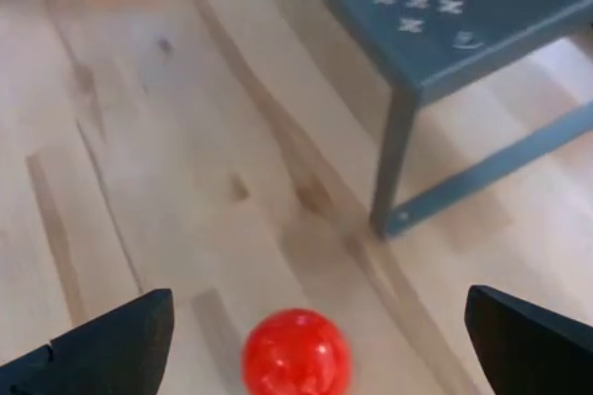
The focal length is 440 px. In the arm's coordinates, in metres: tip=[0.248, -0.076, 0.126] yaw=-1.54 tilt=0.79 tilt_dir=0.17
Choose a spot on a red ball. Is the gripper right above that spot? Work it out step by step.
Red ball: at (295, 363)
Where the gripper would land: (342, 364)
Gap right in the picture ≈ -0.021 m
Gap up in the picture ≈ 0.000 m
Picture right, in the arm's axes = (cos(yaw), sin(yaw)) = (cos(-1.54), sin(-1.54)) = (0.031, -1.000)
Picture up, in the arm's axes = (-sin(yaw), cos(yaw)) = (1.000, 0.031)
Move = gap right × picture right + gap up × picture up = -0.021 × (0.031, -1.000) + 0.000 × (1.000, 0.031) = (-0.001, 0.021) m
Target = tip + move = (0.248, -0.076) + (-0.001, 0.021) = (0.247, -0.055) m
Distance to move = √((-0.001)² + 0.021²) = 0.021 m
Lined up (within 0.02 m)? 0.021 ≥ 0.02, so no
